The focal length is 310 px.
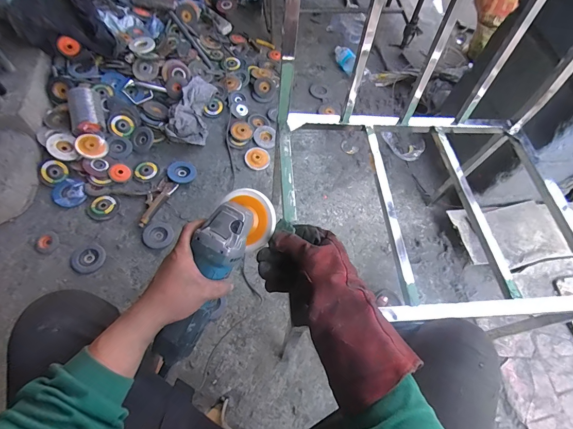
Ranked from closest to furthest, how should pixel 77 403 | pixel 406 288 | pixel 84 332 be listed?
pixel 77 403
pixel 84 332
pixel 406 288

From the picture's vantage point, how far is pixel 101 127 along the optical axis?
3.529 ft

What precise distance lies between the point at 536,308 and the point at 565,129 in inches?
20.25

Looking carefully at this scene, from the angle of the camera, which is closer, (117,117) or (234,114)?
(117,117)

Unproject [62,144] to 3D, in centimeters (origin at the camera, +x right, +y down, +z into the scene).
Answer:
(-74.2, -23.1, 104.2)

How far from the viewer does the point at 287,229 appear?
1.554ft

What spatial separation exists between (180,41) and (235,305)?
42.57 inches

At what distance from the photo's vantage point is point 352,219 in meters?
1.13

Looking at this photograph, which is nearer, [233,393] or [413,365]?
[413,365]

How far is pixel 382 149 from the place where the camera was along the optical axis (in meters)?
1.29

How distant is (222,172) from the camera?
115.2 centimetres

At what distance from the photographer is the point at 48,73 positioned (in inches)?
44.48

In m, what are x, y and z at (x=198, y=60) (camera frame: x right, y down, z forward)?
(-0.369, -0.645, 1.305)

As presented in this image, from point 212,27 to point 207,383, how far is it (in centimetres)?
144.4

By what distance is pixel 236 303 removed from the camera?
3.136ft

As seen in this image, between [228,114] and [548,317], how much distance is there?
47.71 inches

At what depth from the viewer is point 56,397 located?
31.0cm

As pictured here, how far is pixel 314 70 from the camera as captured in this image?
4.792 feet

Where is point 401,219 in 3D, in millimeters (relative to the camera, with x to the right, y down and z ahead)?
(428, 19, 1149)

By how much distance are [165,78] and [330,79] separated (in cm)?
70.8

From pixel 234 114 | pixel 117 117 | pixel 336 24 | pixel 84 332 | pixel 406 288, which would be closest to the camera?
pixel 84 332

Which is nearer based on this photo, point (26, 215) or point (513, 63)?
point (513, 63)

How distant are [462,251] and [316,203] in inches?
21.39
